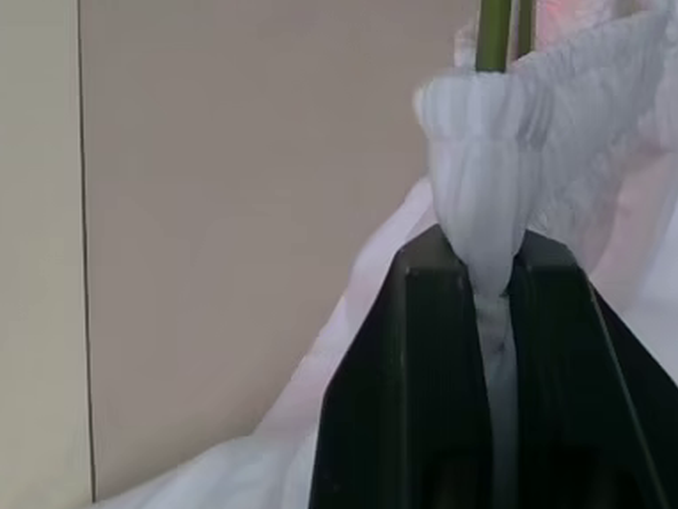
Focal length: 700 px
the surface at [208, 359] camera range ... 10.0 in
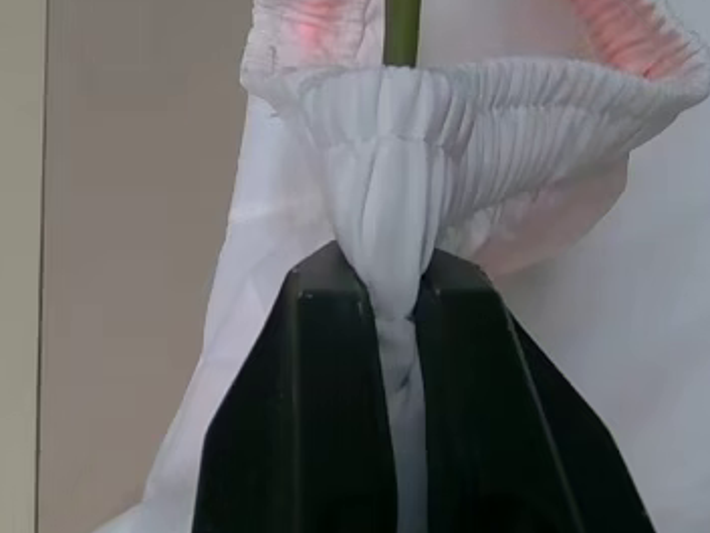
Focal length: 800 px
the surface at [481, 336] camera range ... 2.8 in
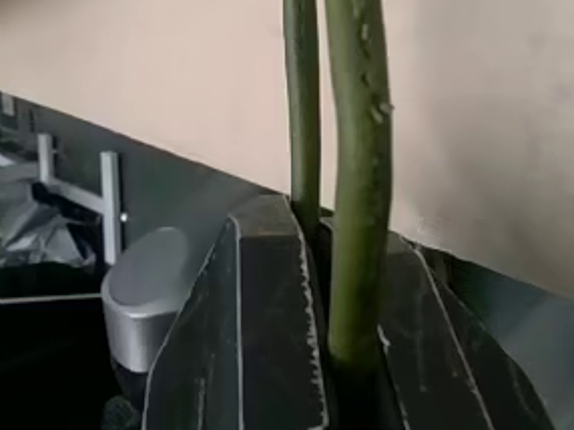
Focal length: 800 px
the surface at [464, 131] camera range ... 4.1 in
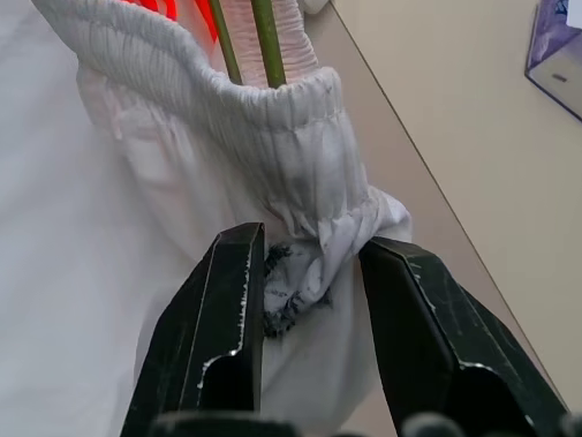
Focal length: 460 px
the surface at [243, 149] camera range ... 3.6 in
